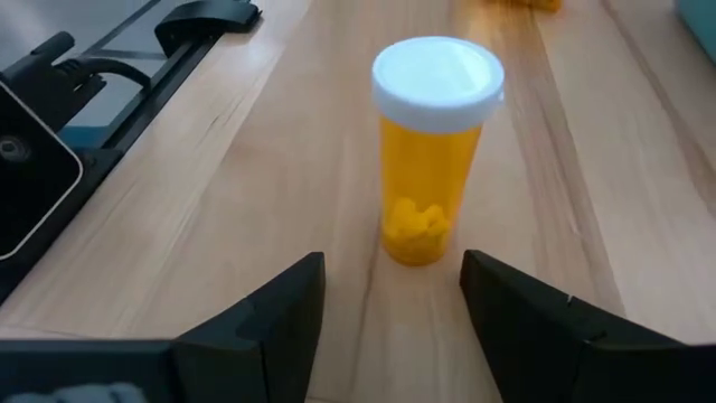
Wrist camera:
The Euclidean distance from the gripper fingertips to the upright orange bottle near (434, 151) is 4.9 cm.
